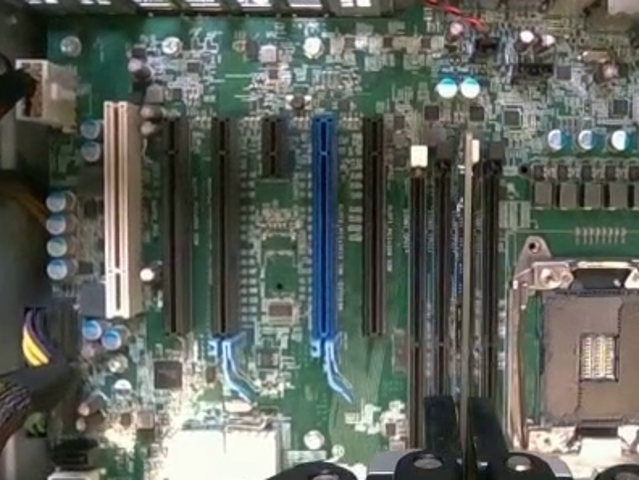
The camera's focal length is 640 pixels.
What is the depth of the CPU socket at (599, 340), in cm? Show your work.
Actual size ≈ 5.5 cm
Opposite edges: (599, 294), (599, 424)
Size in pixels = 424 - 294 = 130 px
Depth = focal length * actual size / size in pixels = 640 * 5.5 / 130 = 27.1 cm
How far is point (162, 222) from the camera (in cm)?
26.4
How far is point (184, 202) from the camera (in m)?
0.260
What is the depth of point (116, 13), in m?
0.260
